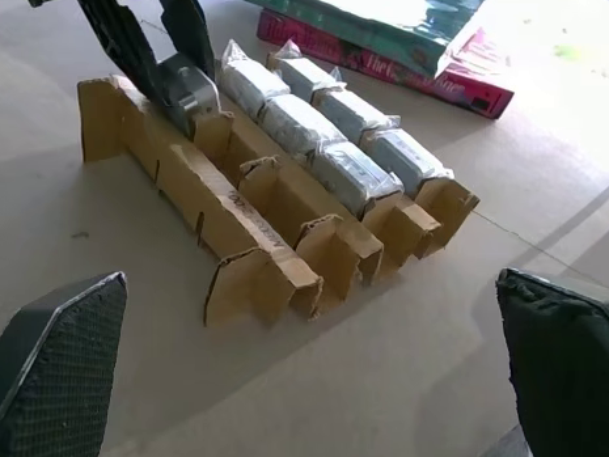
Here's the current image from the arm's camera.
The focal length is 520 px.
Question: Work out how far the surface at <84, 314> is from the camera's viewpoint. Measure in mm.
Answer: 78

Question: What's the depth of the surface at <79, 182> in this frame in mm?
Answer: 283

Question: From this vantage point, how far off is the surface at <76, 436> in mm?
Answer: 73

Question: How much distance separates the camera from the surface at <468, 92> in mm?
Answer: 468

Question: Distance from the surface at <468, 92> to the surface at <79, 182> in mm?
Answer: 338

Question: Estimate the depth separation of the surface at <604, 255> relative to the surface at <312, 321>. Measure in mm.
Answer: 113

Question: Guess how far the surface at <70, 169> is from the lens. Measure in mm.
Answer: 289

